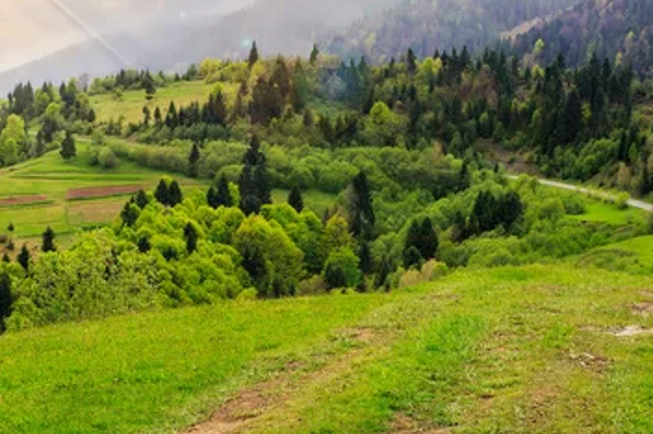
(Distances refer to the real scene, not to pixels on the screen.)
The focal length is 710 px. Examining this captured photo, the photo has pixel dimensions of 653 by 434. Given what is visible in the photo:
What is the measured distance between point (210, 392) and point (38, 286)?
55950 millimetres

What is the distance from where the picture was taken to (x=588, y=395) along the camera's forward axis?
21005mm

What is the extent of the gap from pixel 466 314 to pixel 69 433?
18.2 meters

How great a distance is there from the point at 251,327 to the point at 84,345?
23.5 ft

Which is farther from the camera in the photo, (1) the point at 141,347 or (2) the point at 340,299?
(2) the point at 340,299

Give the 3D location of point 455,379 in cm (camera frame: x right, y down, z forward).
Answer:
(440, 554, 2399)

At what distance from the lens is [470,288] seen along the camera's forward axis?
132 ft

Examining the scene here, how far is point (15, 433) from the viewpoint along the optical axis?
2134cm

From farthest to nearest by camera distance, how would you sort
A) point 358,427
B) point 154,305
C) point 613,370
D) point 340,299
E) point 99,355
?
point 154,305 > point 340,299 > point 99,355 > point 613,370 > point 358,427

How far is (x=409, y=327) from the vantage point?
30982mm

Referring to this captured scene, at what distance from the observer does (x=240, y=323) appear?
3323cm

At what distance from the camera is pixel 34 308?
238 ft

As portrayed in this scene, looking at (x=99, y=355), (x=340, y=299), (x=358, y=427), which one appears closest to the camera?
(x=358, y=427)

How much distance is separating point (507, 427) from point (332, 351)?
1040 centimetres

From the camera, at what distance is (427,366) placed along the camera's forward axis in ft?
82.3

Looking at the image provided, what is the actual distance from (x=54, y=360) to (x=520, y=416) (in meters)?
18.0

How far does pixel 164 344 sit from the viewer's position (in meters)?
29.9

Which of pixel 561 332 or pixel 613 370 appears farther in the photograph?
pixel 561 332

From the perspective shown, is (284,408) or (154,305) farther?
(154,305)

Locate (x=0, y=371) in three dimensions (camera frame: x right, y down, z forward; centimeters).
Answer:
(-1215, 581, 2696)

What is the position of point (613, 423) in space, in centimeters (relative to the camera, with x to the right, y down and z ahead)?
(762, 551, 1859)

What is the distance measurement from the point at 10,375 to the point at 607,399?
20662mm

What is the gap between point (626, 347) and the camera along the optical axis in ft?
86.5
